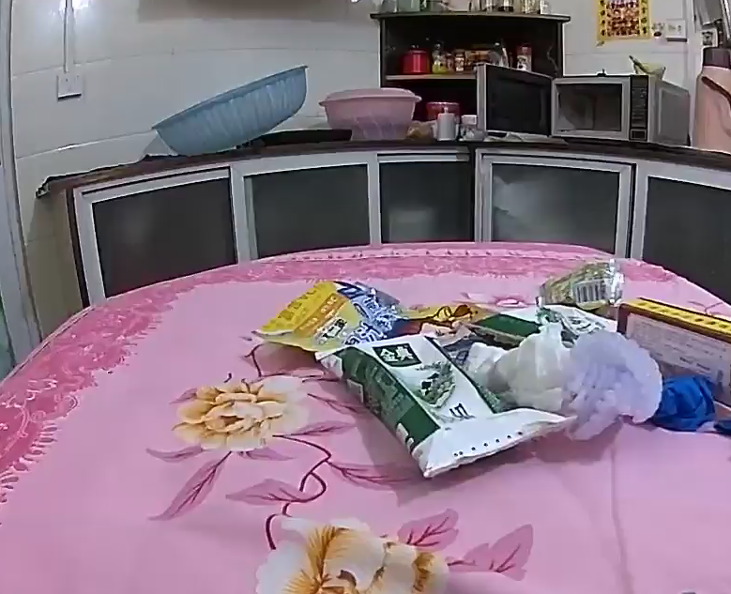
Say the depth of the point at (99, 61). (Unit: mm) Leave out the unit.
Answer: 1810
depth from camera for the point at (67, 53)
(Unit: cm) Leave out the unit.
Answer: 173.9
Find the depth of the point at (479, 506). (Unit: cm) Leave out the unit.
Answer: 24.5
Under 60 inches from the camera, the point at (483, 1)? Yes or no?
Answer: no
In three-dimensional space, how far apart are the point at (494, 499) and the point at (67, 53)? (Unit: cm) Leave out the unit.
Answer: 212.5
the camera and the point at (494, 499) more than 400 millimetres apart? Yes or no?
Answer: no
